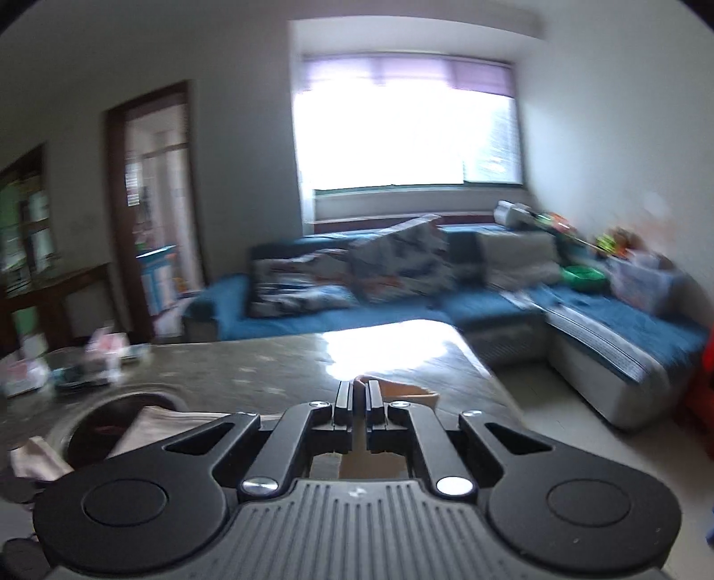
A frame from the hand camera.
Along the camera's viewing axis, the spot at pixel (x=457, y=170) is 9.1 ft out.
Measured from the camera, the spot at pixel (x=159, y=329) is 8.9 ft away.
The distance between the lens and the spot at pixel (x=200, y=215) is 6.9 ft.
In this image, the depth of the spot at pixel (x=185, y=299) is roughly 12.1 ft.
The spot at pixel (x=174, y=278) lies at roughly 11.7 ft from the camera.
Along the camera's viewing axis, the spot at pixel (x=152, y=349) is 2.3 ft out.
